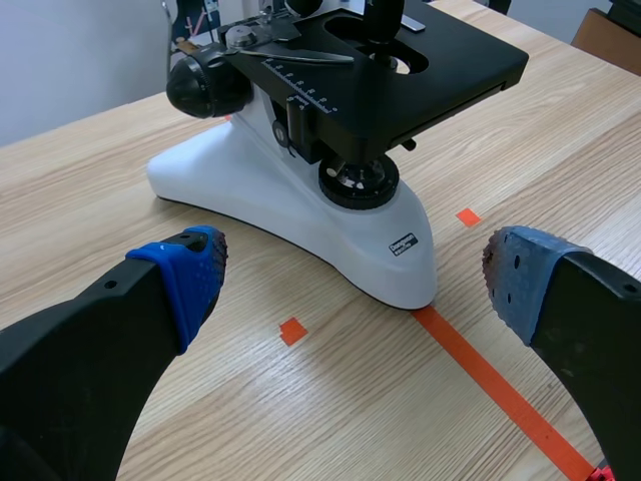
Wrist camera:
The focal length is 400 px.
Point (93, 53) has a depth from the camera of 1185mm.
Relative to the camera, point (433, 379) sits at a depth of 302mm.
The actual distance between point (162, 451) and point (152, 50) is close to 1486mm.
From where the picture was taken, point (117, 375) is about 81mm away.
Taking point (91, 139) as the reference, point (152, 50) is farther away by 921mm.
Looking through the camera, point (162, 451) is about 268mm away.
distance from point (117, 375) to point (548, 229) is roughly 417mm
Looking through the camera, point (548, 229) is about 396mm away.
